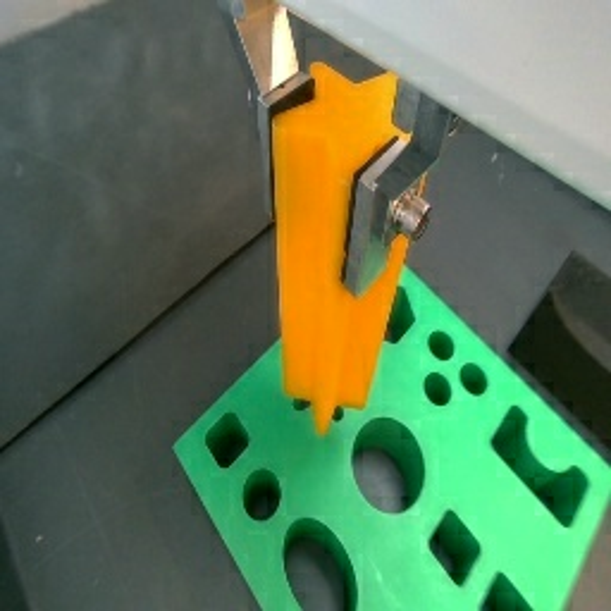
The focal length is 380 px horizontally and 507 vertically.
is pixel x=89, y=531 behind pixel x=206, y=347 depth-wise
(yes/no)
no
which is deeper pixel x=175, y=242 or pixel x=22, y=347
pixel x=175, y=242
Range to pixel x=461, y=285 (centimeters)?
about 40.4cm
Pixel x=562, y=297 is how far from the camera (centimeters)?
about 38.5cm
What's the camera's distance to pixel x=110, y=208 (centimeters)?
about 33.9cm
